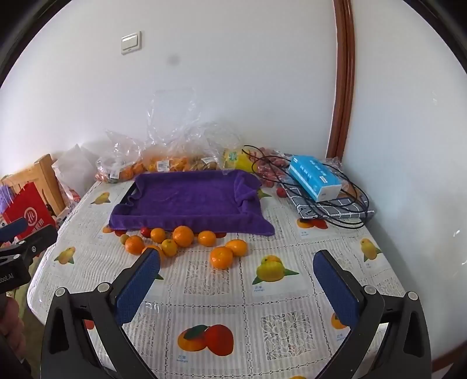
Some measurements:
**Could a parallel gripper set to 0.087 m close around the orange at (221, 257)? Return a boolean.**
True

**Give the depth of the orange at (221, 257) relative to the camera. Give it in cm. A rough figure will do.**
I'd estimate 30 cm.

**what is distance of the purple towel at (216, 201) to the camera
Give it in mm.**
461 mm from the camera.

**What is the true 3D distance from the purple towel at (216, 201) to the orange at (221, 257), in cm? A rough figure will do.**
approx 19 cm

